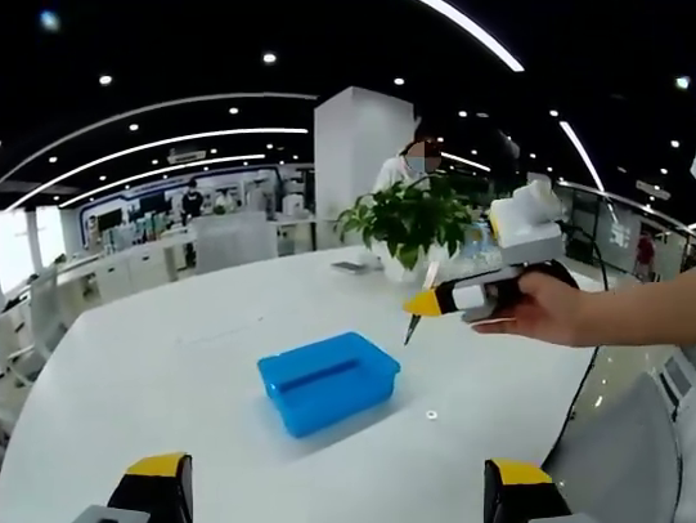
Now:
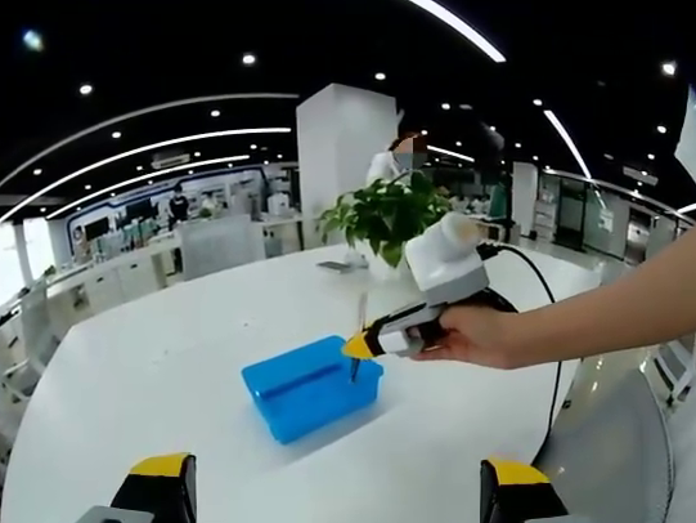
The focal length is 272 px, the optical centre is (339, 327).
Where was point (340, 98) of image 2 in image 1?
[358, 101]
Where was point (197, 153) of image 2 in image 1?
[213, 150]
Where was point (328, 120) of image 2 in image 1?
[346, 123]
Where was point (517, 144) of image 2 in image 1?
[532, 155]
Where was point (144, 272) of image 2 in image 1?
[156, 265]
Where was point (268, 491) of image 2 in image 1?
[279, 485]
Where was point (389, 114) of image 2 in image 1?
[406, 119]
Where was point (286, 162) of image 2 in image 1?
[301, 164]
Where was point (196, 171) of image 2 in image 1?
[211, 168]
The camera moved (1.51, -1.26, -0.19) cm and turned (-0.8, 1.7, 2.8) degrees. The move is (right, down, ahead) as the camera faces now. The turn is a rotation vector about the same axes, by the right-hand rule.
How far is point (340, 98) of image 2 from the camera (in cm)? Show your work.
Same point in image 1: (358, 101)
Lens distortion: too large to triangulate
Estimated depth ≈ 221.1 cm
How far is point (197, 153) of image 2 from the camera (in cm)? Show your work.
Same point in image 1: (213, 150)
Lens distortion: too large to triangulate
Estimated depth ≈ 372.5 cm
